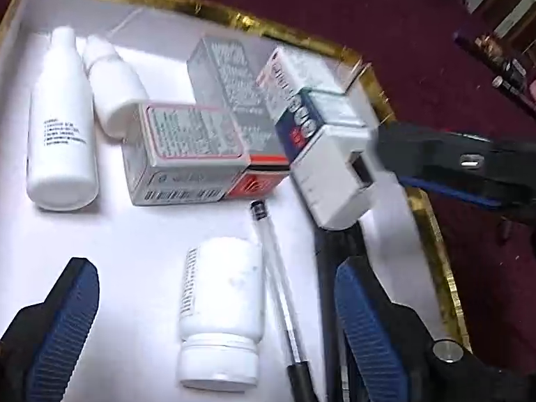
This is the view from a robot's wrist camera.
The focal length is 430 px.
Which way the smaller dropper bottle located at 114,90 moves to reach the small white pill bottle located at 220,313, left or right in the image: right.
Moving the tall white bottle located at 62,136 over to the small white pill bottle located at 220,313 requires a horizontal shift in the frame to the right.
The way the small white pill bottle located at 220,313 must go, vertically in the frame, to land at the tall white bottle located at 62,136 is up.
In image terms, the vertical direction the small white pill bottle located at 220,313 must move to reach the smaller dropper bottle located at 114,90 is up.
